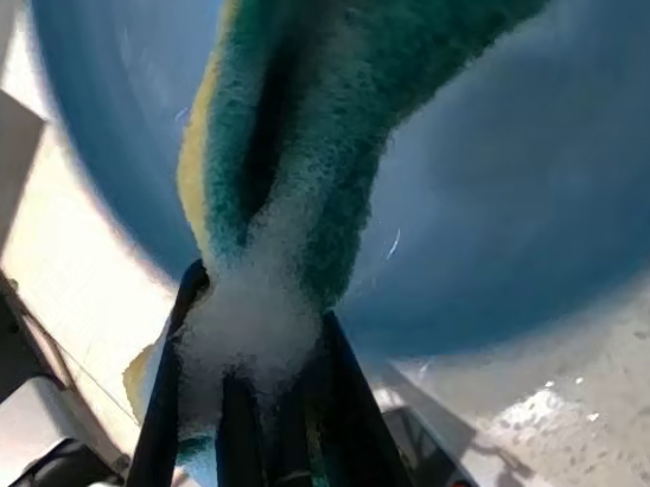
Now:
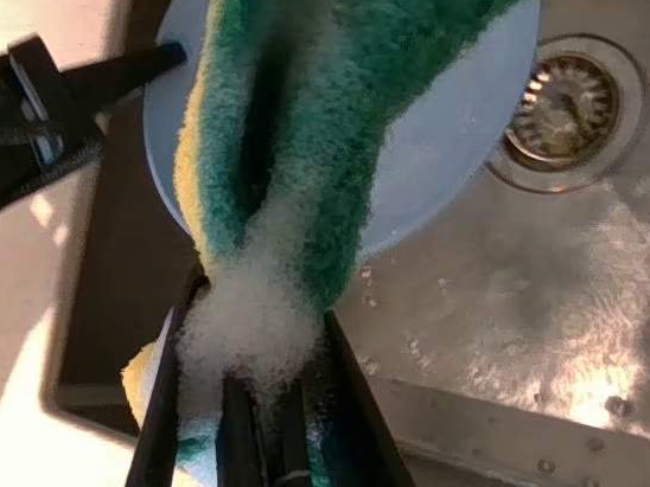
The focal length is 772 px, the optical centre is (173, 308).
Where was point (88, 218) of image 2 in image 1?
out of view
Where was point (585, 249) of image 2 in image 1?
out of view
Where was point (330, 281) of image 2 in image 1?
on the gripper
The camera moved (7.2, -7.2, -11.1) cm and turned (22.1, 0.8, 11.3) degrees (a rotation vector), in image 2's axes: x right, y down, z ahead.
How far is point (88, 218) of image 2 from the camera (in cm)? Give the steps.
In image 1: out of view, so can't triangulate
Depth ≈ 57.4 cm
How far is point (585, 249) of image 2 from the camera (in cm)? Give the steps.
In image 1: out of view, so can't triangulate
Depth ≈ 52.5 cm
